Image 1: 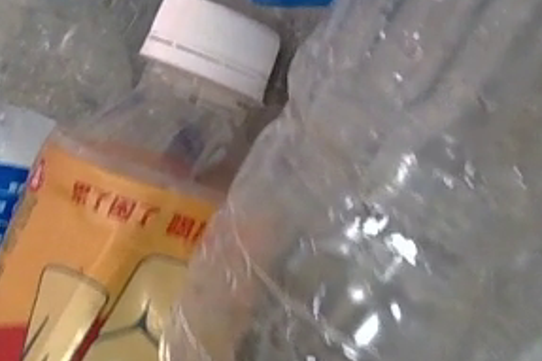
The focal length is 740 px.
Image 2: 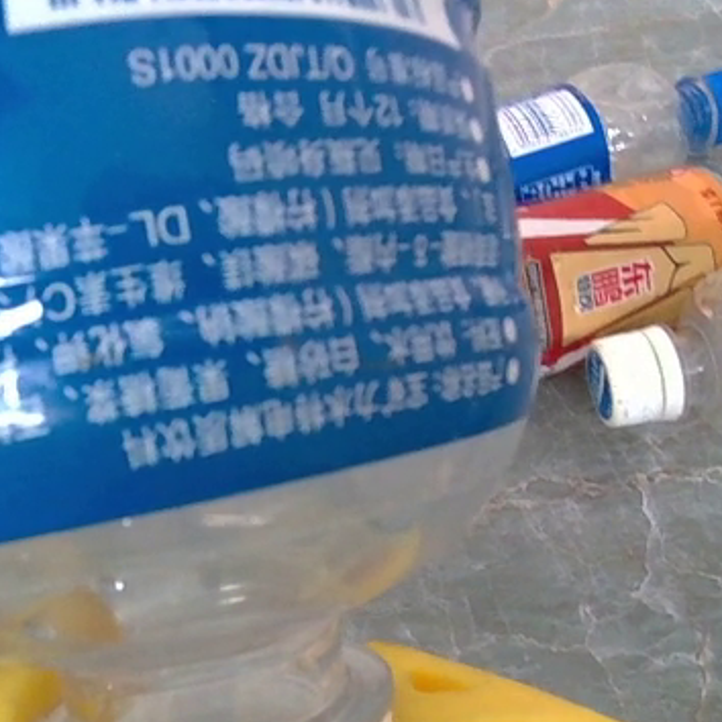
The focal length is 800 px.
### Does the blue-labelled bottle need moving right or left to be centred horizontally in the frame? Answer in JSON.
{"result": "left"}

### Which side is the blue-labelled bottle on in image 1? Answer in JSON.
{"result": "left"}

